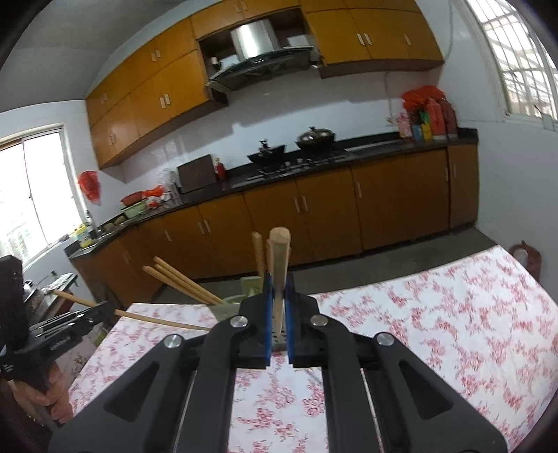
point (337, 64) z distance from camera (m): 1.21
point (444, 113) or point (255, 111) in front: point (444, 113)
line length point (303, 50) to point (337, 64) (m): 0.29
